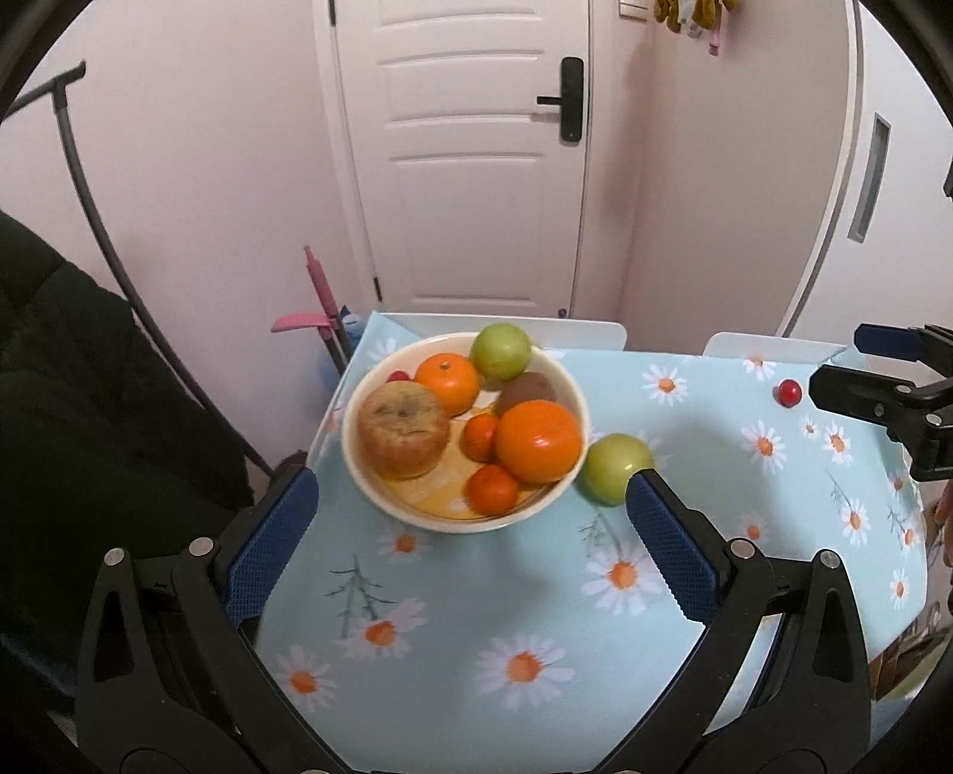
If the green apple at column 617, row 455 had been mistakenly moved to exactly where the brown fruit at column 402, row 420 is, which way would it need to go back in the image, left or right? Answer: Right
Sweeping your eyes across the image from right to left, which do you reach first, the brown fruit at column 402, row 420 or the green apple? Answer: The green apple
